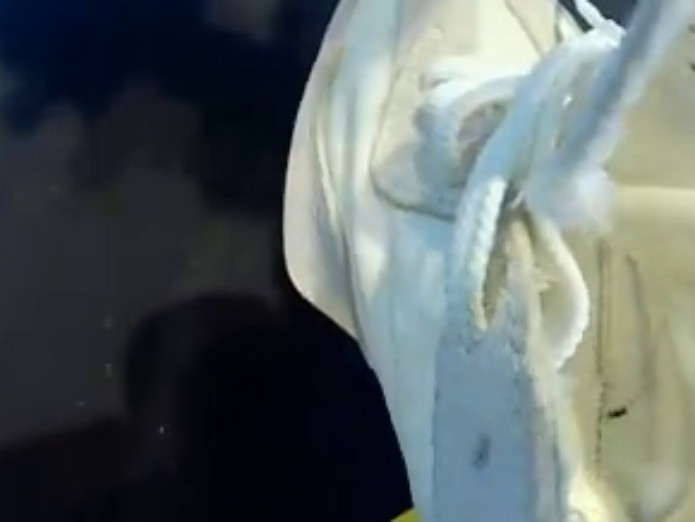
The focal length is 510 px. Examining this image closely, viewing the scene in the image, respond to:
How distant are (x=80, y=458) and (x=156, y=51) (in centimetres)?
18.5

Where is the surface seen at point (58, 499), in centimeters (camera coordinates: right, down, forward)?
(-12.4, 9.0, 16.7)

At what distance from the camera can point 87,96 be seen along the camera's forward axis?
0.703ft

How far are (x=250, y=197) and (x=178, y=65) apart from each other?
8.1 cm

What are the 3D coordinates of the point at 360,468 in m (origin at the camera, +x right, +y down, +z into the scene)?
(0.003, 0.080, 0.186)

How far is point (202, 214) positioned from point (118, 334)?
0.06 meters

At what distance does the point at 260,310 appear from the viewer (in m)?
0.20

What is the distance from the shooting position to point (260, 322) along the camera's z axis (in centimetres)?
19.8

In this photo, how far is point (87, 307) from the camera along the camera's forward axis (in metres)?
0.19

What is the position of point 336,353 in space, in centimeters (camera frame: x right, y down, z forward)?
(-0.5, 3.6, 19.8)

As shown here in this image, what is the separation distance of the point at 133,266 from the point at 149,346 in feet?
0.11

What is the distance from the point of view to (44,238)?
0.19 m

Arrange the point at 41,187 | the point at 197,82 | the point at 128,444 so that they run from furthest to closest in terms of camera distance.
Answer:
the point at 197,82, the point at 41,187, the point at 128,444

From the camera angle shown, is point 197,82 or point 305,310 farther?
point 197,82

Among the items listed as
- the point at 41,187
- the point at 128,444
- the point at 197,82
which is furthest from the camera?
the point at 197,82

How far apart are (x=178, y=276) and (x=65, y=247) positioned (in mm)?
55

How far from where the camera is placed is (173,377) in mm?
187

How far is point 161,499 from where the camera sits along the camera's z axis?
173 mm

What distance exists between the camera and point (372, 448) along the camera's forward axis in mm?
189

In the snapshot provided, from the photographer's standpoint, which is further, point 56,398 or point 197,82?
point 197,82

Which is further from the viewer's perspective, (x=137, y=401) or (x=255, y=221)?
(x=255, y=221)

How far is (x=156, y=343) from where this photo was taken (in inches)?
7.48

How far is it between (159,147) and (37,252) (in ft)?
0.23
